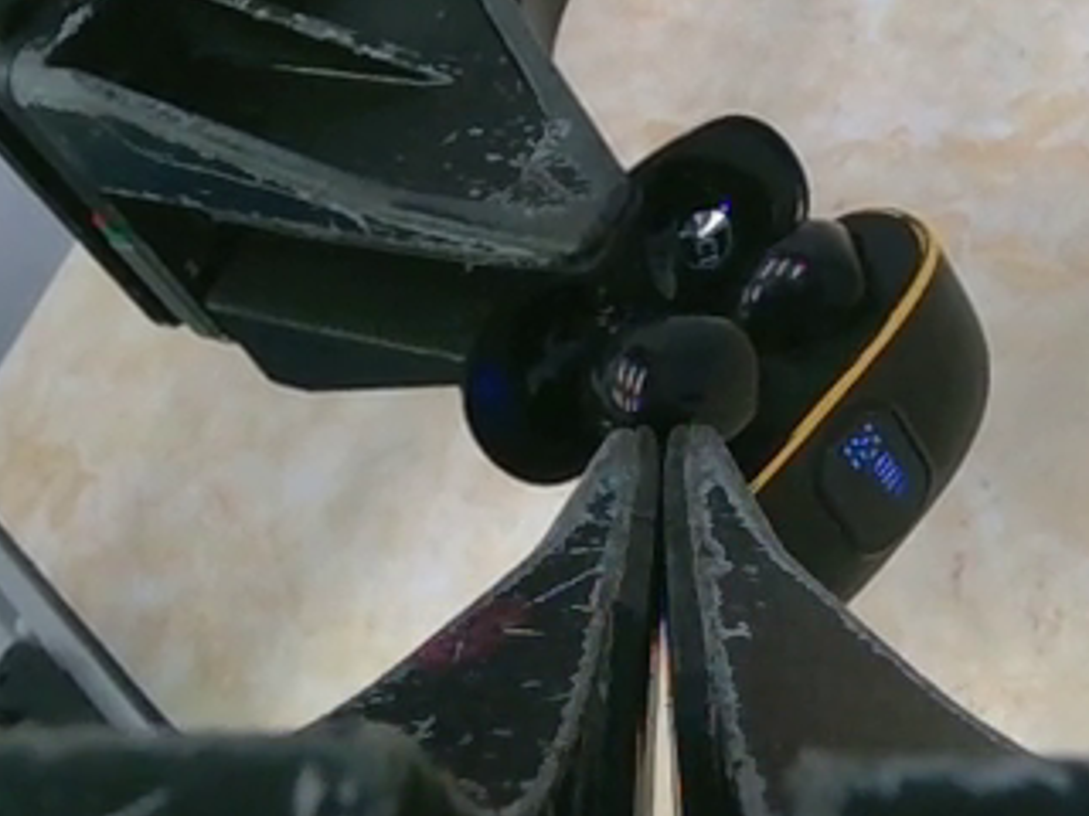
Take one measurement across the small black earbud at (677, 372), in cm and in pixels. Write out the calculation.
Physical size: about 1.7 cm
Edge pixels: (602, 364), (758, 381)
Size in the image = sqrt((758 - 602)^2 + (381 - 364)^2) = 157 px
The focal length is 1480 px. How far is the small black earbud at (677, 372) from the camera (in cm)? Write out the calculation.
Depth = focal length * physical size / size in the image = 1480 * 1.7 / 157 = 16.0 cm
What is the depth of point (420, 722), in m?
0.077
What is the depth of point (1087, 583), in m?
0.329
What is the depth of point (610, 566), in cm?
10.5
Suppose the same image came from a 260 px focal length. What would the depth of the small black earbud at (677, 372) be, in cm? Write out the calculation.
Depth = focal length * physical size / size in the image = 260 * 1.7 / 157 = 2.8 cm
